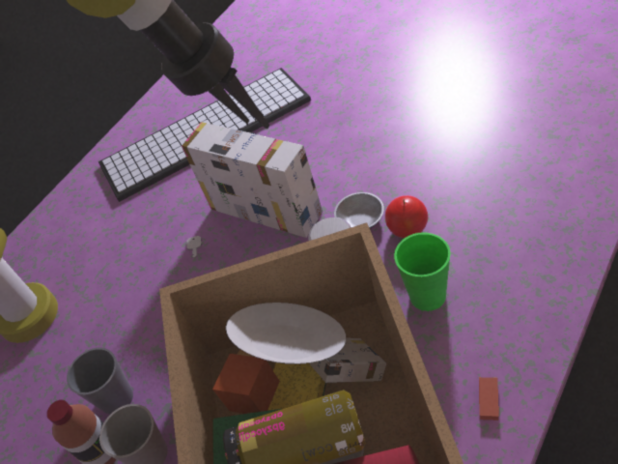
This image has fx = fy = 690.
**Question:** Quick one: depth of pixel 551,448? A rough figure will do. Say it as you would aloud.
**Answer:** one thousand five hundred ninety-four millimetres

**Question:** Quick one: depth of the cup seen at 96,375? A rough figure will do. Say it as you would aloud.
**Answer:** one thousand forty-four millimetres

**Question:** Quick one: depth of the keyboard seen at 167,141? A rough figure will do. Say it as you would aloud.
**Answer:** one thousand four hundred seven millimetres

**Question:** Quick one: depth of the bowl seen at 360,209? A rough figure will do. Say it as you would aloud.
**Answer:** one thousand one hundred ninety-five millimetres

